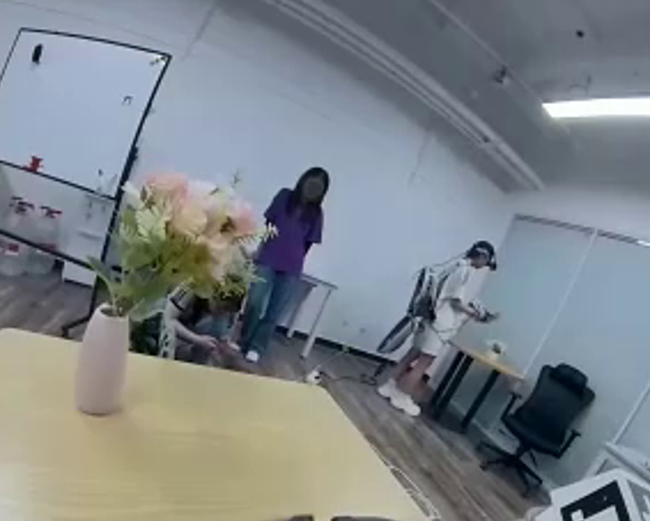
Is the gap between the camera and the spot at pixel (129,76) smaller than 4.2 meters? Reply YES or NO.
YES
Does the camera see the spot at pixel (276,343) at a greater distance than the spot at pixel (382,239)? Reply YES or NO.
NO
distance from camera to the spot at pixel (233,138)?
3.16 meters
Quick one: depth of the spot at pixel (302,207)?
2.71 meters
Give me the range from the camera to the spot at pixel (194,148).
3.05 meters
